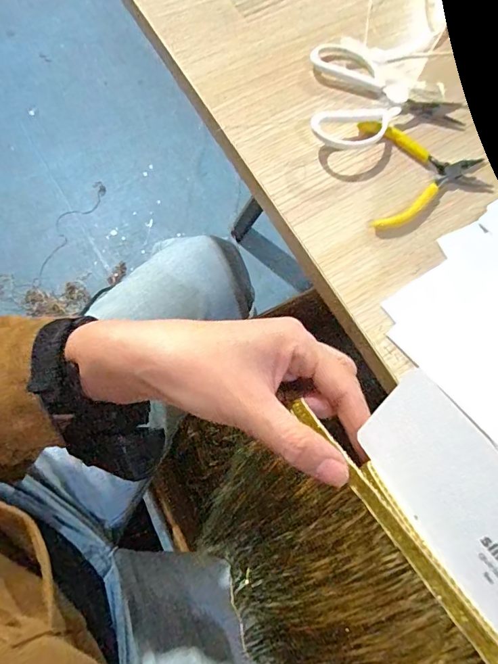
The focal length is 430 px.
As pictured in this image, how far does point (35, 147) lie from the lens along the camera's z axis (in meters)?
1.237

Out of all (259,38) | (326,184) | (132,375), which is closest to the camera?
(132,375)

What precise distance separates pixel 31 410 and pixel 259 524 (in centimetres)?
33.1

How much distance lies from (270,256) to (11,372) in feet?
3.065

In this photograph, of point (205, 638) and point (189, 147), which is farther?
point (189, 147)

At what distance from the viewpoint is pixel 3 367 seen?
25.2cm

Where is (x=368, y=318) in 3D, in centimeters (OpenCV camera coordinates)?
(8.9, -1.0, 31.8)

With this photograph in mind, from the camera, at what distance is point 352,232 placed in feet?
1.115

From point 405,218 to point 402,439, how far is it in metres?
0.204

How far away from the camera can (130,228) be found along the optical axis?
1.143m

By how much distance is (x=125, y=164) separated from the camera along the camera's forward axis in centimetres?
120.0

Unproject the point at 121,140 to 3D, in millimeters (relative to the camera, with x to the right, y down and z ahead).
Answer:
(-368, -552, 1229)

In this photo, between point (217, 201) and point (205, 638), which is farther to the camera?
point (217, 201)

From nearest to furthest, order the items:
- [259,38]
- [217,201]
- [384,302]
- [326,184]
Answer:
[384,302] → [326,184] → [259,38] → [217,201]

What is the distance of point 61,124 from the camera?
1266 millimetres

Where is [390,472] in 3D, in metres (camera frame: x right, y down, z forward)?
(0.070, 0.070, 0.212)

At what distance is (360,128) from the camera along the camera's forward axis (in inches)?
14.39

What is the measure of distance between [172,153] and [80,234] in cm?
35.3

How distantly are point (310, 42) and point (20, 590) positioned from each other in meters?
0.488

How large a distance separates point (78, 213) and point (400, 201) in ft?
3.331

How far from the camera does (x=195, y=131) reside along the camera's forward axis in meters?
1.235

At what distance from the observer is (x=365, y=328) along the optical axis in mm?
315

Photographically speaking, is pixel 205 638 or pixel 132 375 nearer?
pixel 132 375
